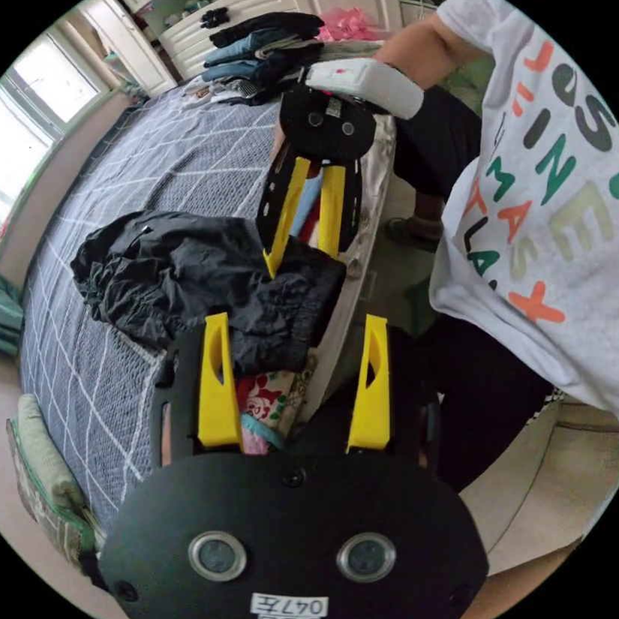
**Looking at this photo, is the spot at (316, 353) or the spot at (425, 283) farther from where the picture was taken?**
spot at (425, 283)

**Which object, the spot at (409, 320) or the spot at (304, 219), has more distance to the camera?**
spot at (409, 320)

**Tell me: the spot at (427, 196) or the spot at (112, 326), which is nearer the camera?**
spot at (112, 326)

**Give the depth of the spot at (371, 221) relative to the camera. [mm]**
283

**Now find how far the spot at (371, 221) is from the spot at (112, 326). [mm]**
471

